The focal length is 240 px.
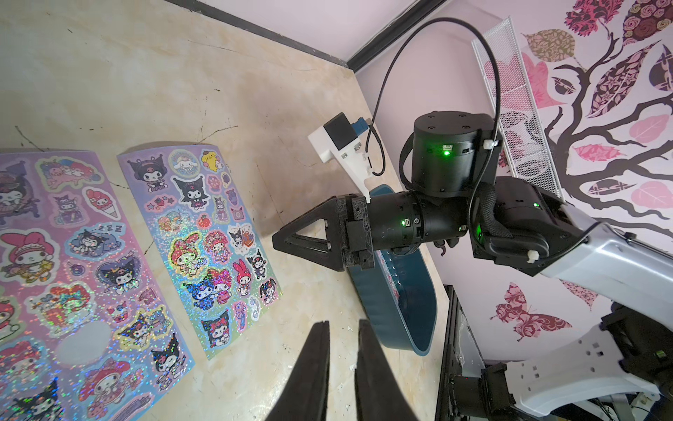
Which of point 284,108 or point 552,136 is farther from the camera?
point 552,136

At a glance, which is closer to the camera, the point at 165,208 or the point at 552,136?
the point at 165,208

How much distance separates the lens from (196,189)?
222mm

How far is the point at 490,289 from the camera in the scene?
74.0 cm

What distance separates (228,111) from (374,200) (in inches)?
7.85

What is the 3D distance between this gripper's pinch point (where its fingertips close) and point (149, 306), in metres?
0.157

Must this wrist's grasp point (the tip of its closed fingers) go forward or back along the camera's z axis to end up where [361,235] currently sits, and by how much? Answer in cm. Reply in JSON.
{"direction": "forward", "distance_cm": 12.3}

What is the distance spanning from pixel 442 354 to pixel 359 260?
50.3cm

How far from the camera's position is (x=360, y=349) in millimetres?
77

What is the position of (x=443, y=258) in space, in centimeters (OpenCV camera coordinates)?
(34.8, 17.6, 78.5)

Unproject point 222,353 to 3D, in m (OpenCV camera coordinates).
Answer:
(-0.099, 0.120, 0.198)

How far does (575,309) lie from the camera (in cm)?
64.6

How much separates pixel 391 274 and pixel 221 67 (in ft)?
1.401

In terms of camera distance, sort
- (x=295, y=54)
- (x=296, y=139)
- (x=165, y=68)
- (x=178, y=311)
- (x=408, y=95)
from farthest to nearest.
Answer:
(x=408, y=95)
(x=295, y=54)
(x=296, y=139)
(x=165, y=68)
(x=178, y=311)

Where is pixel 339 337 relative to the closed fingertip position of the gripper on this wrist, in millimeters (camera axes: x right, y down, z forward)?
(1, 119, 219)

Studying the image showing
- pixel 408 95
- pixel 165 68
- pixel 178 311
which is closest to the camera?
pixel 178 311

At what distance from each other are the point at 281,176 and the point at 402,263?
29.9 centimetres

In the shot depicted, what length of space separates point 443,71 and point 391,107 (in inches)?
6.36

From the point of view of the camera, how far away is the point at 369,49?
0.684 metres

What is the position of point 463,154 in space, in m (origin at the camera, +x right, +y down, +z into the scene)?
(0.107, -0.038, 0.201)

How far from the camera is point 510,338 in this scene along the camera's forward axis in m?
0.749

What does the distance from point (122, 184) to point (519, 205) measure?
0.338 meters

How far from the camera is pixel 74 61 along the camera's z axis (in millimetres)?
180

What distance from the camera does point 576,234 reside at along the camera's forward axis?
0.199 m

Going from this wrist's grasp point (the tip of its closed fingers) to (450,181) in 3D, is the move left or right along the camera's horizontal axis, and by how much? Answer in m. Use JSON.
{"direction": "right", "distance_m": 0.101}

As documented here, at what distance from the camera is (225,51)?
0.309m

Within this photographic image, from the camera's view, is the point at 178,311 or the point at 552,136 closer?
the point at 178,311
